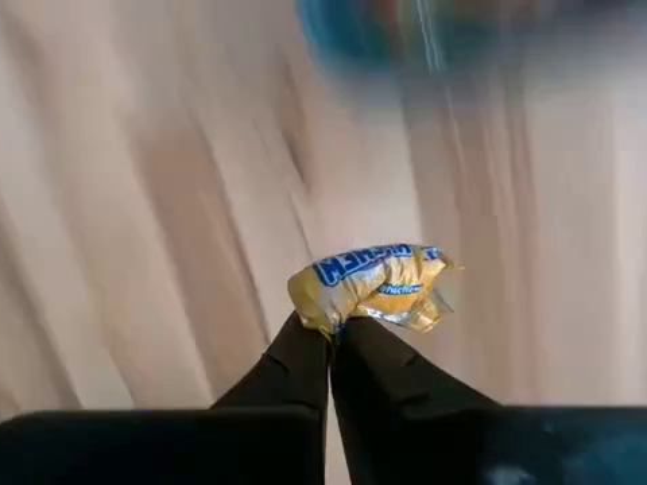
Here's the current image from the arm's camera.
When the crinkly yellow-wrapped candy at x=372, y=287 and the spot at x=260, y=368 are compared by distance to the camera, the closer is the spot at x=260, y=368.
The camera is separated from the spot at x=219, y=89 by one hundred ninety-six millimetres.
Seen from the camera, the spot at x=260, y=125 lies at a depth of two hundred two millimetres.
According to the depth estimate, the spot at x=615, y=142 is two hundred four millimetres from the camera.
